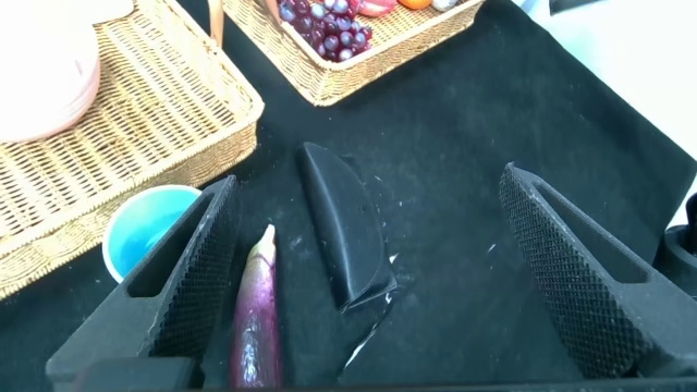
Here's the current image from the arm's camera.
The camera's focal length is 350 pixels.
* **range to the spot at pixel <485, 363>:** 36 cm
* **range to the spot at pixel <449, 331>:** 37 cm
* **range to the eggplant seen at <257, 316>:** 29 cm
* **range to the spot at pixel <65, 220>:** 25 cm
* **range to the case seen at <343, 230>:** 35 cm
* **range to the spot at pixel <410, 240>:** 40 cm
